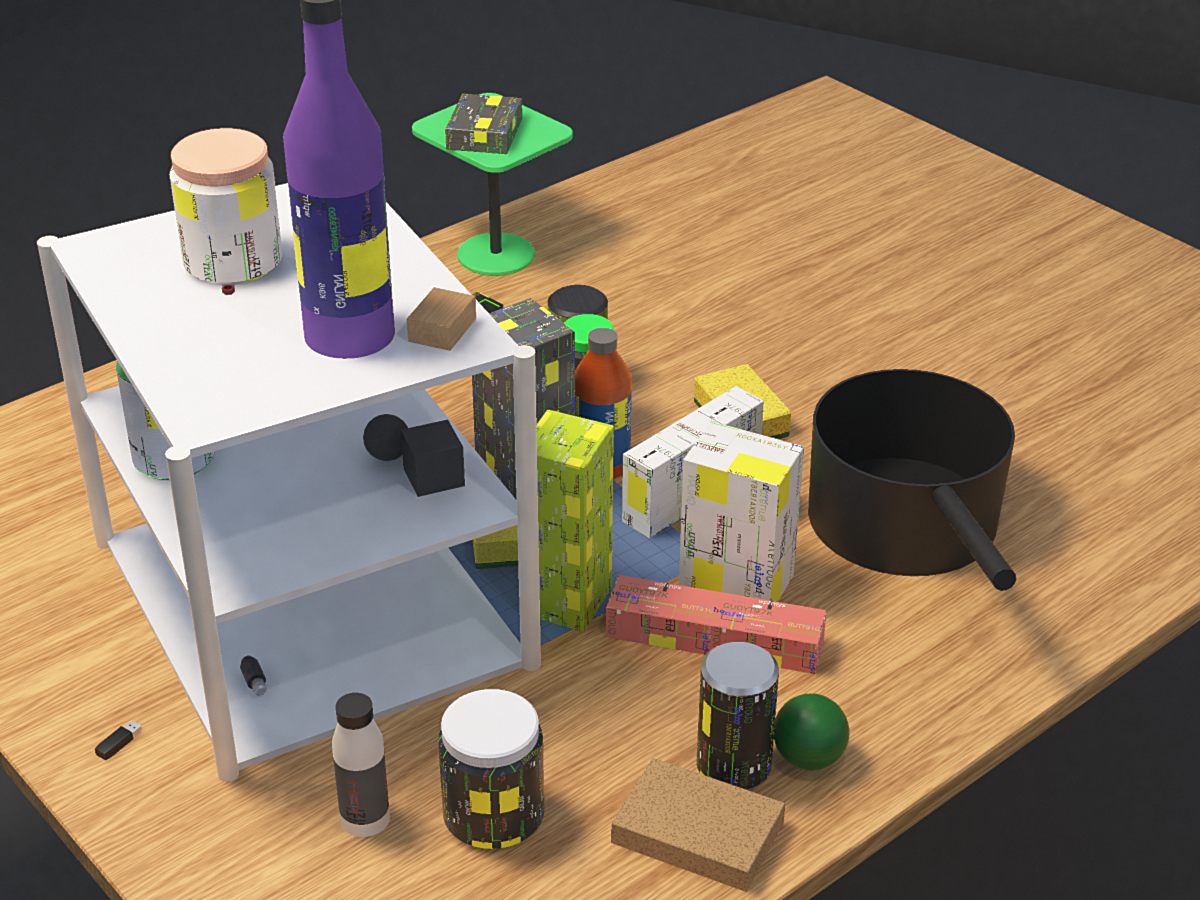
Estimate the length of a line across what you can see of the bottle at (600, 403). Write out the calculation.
Real size: about 5.7 cm
Endpoints: (575, 403), (630, 403)
Size in pixels = 630 - 575 = 55 px
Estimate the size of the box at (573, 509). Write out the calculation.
Real size: about 21.0 cm
Endpoints: (572, 628), (575, 416)
Size in pixels = sqrt((575 - 572)^2 + (628 - 416)^2) = 212 px
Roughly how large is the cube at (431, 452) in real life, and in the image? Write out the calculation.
Real size: about 6.2 cm
Endpoints: (425, 424), (440, 491)
Size in pixels = sqrt((440 - 425)^2 + (491 - 424)^2) = 69 px
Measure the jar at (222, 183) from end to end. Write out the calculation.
Real size: about 13.4 cm
Endpoints: (216, 129), (235, 283)
Size in pixels = sqrt((235 - 216)^2 + (283 - 129)^2) = 155 px
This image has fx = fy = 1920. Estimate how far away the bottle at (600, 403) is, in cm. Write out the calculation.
Depth = focal length * real size / size in pixels = 1920 * 5.7 / 55 = 199.0 cm
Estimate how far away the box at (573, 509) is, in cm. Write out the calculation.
Depth = focal length * real size / size in pixels = 1920 * 21.0 / 212 = 190.2 cm
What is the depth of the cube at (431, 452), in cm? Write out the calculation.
Depth = focal length * real size / size in pixels = 1920 * 6.2 / 69 = 172.5 cm
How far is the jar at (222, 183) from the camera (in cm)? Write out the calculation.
Depth = focal length * real size / size in pixels = 1920 * 13.4 / 155 = 166.0 cm
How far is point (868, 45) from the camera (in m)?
4.580
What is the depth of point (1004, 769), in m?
2.676
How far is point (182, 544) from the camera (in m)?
1.525
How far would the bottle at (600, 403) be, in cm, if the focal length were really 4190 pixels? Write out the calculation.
Depth = focal length * real size / size in pixels = 4190 * 5.7 / 55 = 434.2 cm
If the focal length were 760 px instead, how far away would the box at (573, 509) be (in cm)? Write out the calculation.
Depth = focal length * real size / size in pixels = 760 * 21.0 / 212 = 75.3 cm
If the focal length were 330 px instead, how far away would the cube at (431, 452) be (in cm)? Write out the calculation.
Depth = focal length * real size / size in pixels = 330 * 6.2 / 69 = 29.7 cm
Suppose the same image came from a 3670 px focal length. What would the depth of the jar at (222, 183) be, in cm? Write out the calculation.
Depth = focal length * real size / size in pixels = 3670 * 13.4 / 155 = 317.3 cm
